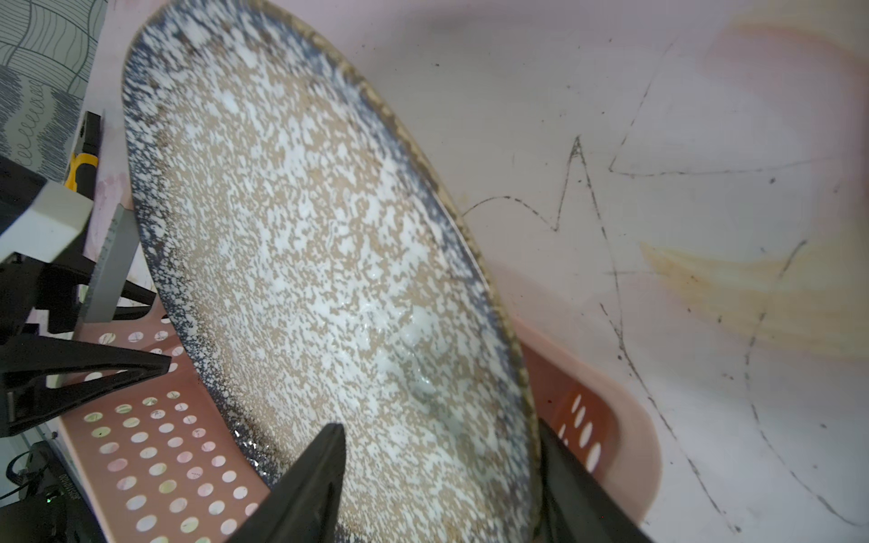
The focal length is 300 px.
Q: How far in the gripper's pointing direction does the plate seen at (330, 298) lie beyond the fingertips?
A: Roughly 4.5 cm
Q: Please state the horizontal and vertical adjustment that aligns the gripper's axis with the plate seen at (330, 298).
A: Left 4.3 cm / up 2.0 cm
